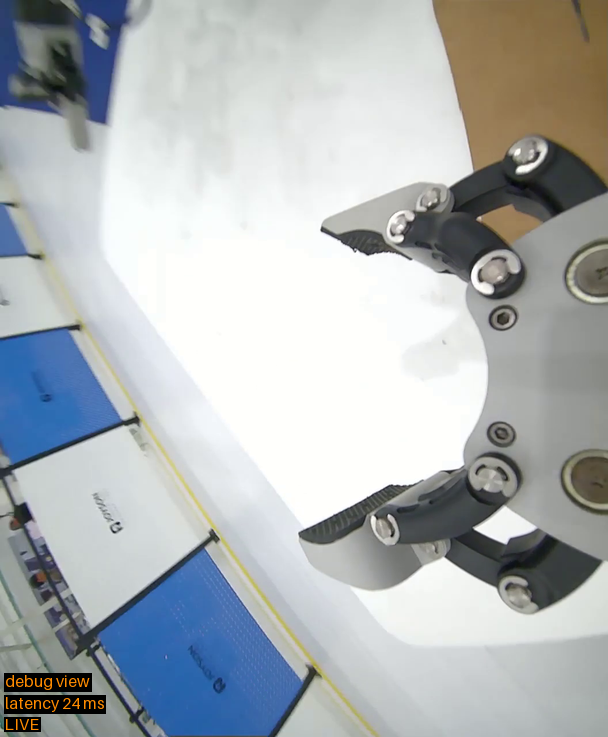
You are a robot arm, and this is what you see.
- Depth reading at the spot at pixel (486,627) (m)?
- Looks like 0.29 m.
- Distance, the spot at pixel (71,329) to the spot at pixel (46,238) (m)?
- About 1.19 m, straight-line.
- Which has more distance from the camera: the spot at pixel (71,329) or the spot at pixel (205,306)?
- The spot at pixel (71,329) sits farther back.
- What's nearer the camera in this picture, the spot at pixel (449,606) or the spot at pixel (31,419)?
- I'd say the spot at pixel (449,606).
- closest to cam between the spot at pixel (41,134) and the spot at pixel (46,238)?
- The spot at pixel (41,134) is closer.
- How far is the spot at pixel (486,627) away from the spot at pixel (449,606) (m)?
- It comes to 0.04 m.
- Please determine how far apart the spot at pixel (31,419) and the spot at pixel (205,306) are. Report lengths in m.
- ~2.99 m
